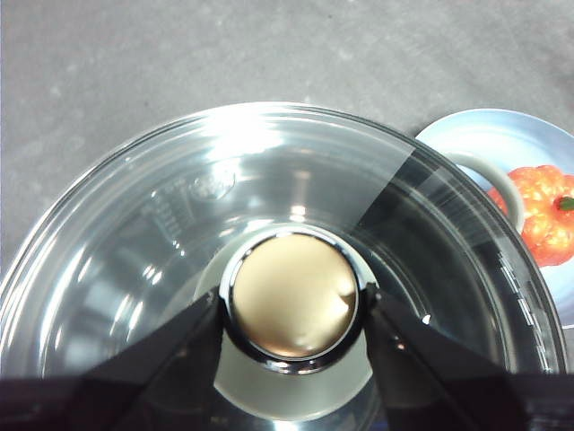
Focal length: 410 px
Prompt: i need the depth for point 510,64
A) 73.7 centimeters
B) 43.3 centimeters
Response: B

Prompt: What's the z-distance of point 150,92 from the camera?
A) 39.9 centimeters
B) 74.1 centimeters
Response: A

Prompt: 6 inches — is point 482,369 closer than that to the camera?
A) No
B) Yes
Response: B

